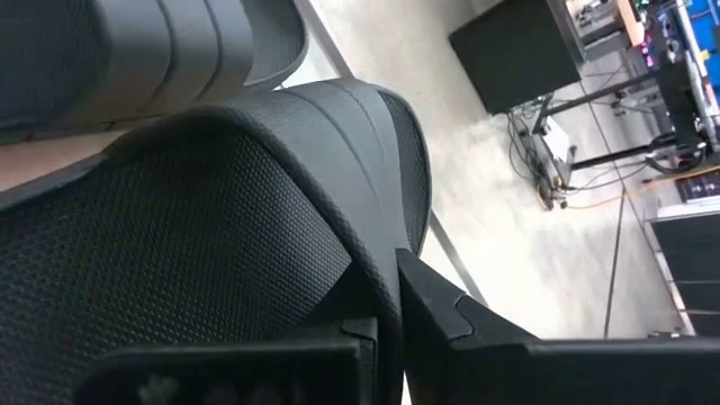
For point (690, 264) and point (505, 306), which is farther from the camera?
point (690, 264)

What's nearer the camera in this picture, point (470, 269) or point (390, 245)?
point (390, 245)

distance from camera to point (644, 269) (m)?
3.94 m

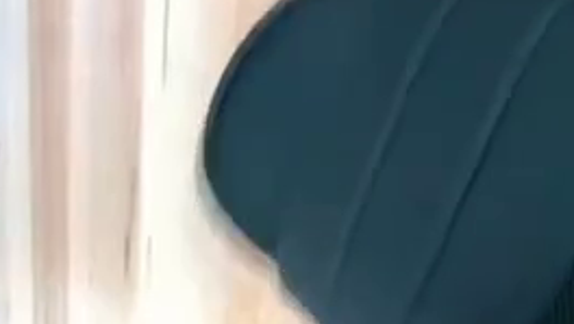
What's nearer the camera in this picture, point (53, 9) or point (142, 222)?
point (142, 222)

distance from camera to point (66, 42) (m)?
0.29 m

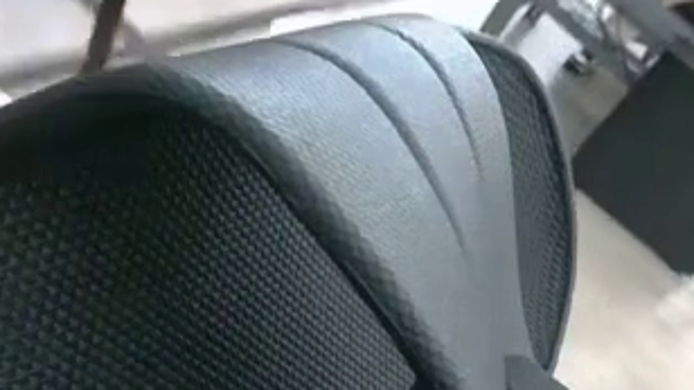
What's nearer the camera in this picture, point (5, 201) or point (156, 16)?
point (5, 201)

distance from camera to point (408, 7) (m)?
2.88 m

